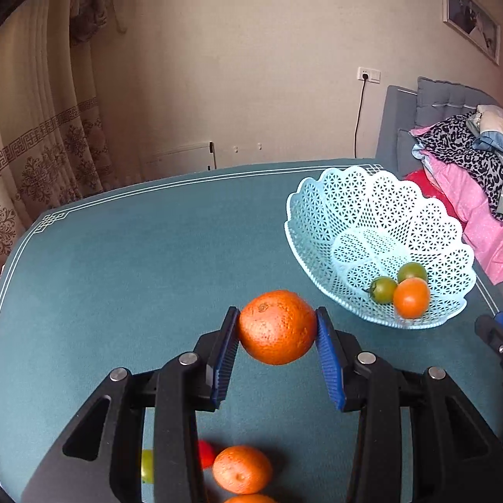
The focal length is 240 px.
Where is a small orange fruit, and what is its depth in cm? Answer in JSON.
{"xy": [277, 322], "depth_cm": 9.9}
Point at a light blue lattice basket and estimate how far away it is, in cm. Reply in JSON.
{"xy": [354, 226], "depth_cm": 29.4}
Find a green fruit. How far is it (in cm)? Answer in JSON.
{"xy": [410, 270], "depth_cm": 21.6}
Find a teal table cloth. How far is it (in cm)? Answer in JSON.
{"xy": [119, 277], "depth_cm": 23.6}
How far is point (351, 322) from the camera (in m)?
0.215
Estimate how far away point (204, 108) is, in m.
1.050
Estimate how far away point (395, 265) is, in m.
0.255
